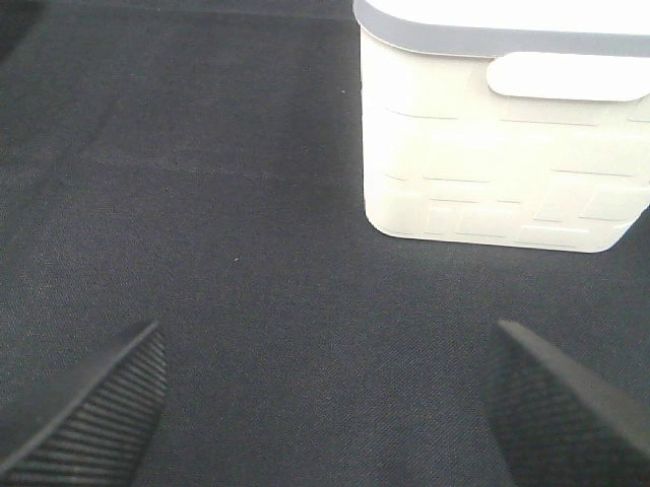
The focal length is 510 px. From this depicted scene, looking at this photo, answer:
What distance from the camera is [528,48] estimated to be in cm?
20.5

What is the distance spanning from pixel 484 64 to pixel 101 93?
380mm

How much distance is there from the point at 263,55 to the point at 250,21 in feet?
0.213

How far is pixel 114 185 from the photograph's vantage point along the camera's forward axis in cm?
40.3

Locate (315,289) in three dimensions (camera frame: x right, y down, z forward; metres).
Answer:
(-0.007, 0.043, 0.341)

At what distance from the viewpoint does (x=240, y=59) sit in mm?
504

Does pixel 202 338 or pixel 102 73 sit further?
pixel 102 73

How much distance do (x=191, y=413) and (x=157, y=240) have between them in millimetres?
131

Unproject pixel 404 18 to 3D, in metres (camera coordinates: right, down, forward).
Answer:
(0.032, -0.085, 0.208)

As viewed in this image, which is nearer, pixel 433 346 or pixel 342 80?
pixel 433 346

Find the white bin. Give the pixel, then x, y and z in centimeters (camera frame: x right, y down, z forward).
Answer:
(488, 152), at (8.6, -3.9, 26.8)

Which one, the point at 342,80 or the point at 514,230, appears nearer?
the point at 514,230

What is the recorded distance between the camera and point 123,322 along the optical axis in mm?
328

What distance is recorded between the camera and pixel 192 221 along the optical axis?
1.241ft

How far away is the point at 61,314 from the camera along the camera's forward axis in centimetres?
33.3

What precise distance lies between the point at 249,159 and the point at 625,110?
27.1 cm

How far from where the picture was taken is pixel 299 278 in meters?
0.347

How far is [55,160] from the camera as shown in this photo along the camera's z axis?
421 millimetres
